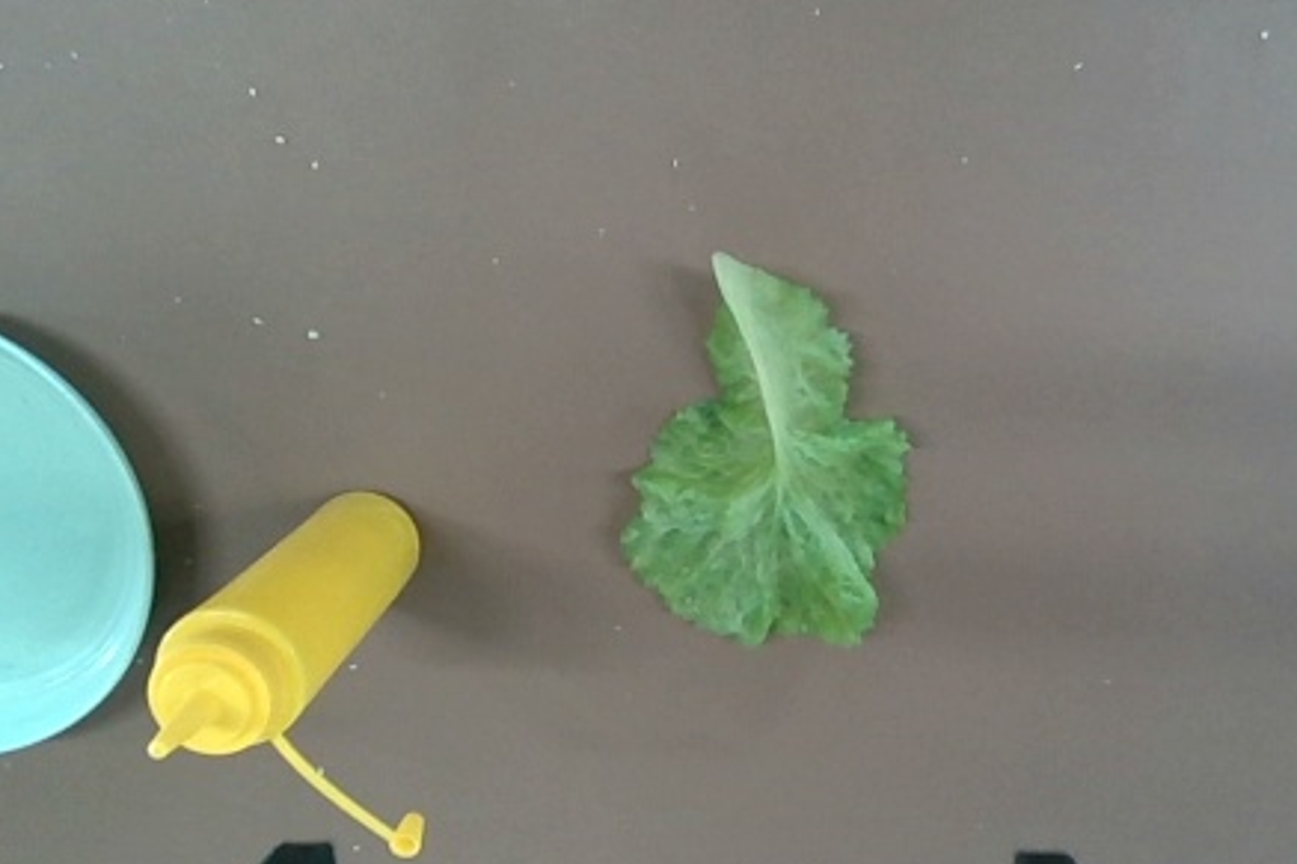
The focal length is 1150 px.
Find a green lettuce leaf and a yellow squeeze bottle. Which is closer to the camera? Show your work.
Green lettuce leaf: at (770, 491), depth: about 46.7 cm
Yellow squeeze bottle: at (241, 663), depth: about 34.8 cm
Compare the depths: 34.8 < 46.7
Closer: yellow squeeze bottle
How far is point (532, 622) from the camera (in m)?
0.50
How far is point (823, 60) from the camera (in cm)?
44.2
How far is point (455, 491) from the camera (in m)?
0.49
